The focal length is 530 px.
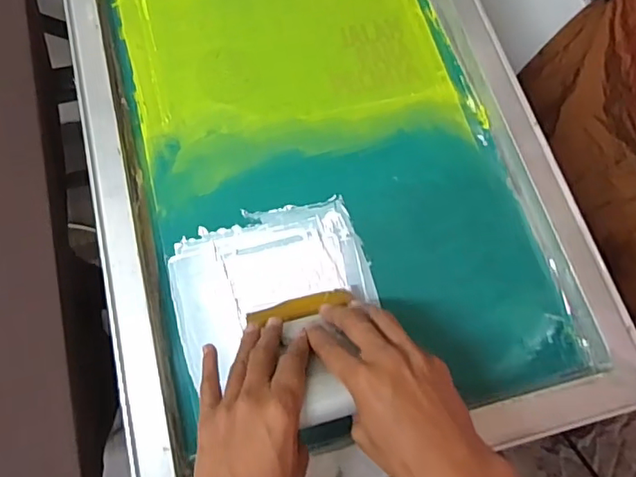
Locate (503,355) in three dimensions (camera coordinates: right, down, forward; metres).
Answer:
(0.170, 0.105, 0.551)

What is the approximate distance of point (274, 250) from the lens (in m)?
0.531

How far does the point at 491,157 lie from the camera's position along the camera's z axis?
1.954ft

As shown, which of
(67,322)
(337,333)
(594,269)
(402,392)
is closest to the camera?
(402,392)

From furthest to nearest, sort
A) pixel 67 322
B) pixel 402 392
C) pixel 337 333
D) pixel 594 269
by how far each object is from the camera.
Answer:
pixel 594 269 → pixel 67 322 → pixel 337 333 → pixel 402 392

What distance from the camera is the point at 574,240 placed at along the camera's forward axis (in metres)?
0.563

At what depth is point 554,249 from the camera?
571 millimetres

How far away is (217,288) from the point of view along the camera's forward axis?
0.513 m

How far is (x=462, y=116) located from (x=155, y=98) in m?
0.340

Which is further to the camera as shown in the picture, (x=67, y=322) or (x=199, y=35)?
(x=199, y=35)

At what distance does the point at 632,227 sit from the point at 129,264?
65.0cm

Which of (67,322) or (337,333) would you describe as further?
(67,322)

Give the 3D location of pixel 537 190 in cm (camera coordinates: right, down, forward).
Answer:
(21.9, -5.3, 57.1)

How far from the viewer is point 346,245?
546mm

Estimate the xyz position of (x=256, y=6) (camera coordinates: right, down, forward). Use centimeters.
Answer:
(-7.2, -27.4, 58.9)

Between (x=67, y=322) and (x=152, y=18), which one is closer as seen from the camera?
(x=67, y=322)

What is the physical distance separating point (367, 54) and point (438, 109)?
102 millimetres

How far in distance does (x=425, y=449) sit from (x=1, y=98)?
0.537 metres

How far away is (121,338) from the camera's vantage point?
465 mm

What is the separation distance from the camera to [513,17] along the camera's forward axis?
90.6cm

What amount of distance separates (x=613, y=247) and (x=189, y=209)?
591 mm

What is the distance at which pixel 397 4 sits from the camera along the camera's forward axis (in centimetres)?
62.5

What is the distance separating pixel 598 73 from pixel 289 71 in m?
0.469
